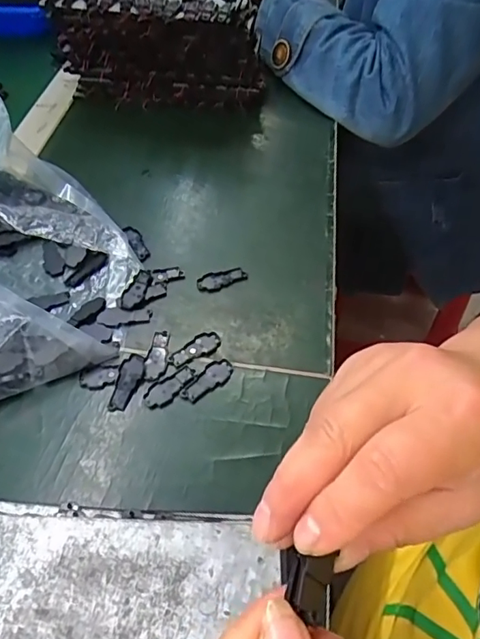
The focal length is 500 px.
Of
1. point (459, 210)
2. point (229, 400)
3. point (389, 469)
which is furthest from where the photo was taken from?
point (459, 210)

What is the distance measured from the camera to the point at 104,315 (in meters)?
0.370

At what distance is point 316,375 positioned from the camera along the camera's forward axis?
0.351 meters

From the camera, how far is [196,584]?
0.789 ft

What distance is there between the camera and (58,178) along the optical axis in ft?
1.348

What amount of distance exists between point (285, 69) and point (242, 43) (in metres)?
0.094

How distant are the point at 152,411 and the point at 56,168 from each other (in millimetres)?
221

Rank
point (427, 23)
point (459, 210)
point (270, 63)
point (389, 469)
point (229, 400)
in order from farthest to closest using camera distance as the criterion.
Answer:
point (459, 210) > point (270, 63) > point (427, 23) > point (229, 400) > point (389, 469)

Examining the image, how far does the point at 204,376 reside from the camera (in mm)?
346

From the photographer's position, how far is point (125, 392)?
0.337 m

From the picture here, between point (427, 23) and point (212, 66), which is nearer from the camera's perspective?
point (427, 23)

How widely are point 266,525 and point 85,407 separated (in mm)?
183

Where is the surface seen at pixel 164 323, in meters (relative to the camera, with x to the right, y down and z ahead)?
(-0.056, 0.003, 0.372)

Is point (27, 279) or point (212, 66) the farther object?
point (212, 66)

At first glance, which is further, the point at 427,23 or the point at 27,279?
the point at 427,23

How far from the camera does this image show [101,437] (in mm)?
321

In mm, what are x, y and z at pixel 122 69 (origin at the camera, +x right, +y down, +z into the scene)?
(-128, -271, 524)

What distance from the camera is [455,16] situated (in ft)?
1.474

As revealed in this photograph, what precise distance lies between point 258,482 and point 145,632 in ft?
0.327

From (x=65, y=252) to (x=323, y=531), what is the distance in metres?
0.315

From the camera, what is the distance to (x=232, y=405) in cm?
33.6

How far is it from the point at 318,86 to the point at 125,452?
1.396ft

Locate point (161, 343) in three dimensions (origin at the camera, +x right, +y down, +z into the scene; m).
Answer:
(-0.057, 0.017, 0.361)
